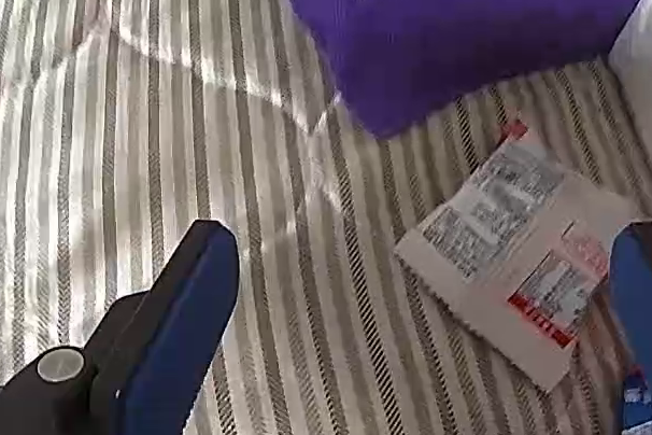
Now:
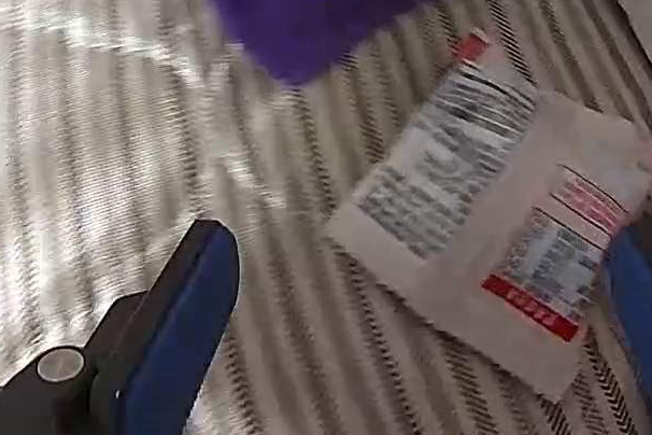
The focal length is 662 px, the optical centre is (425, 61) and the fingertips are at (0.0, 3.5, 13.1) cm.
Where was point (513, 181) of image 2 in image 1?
[537, 229]
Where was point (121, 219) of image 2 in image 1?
[240, 223]
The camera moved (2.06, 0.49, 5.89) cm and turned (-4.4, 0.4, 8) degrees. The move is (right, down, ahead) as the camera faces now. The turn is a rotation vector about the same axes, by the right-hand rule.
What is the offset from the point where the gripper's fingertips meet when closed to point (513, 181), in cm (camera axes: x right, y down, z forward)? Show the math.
Same point in image 1: (537, 229)
Lens distortion: too large to triangulate
Estimated depth ≈ 16.8 cm
Right of the camera = (x − centre x) × depth / focal length = (513 − 425) × 16.8 / 662 = 2.2 cm
Down from the camera = (y − centre y) × depth / focal length = (181 − 61) × 16.8 / 662 = 3.0 cm
From the fingertips = (right, down, depth) − fingertips = (2.2, 3.0, 16.8) − (0.0, 3.5, 13.1) = (2.2, -0.5, 3.7) cm
Between the fingers? no
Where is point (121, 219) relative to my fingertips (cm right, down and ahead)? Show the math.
Same point in image 1: (240, 223)
Lens distortion: too large to triangulate
Estimated depth ≈ 14.8 cm
Right of the camera ≈ -7.5 cm
Down from the camera ≈ 3.9 cm
From the fingertips = (right, down, depth) − fingertips = (-7.5, 3.9, 14.8) − (0.0, 3.5, 13.1) = (-7.5, 0.4, 1.7) cm
Between the fingers? no
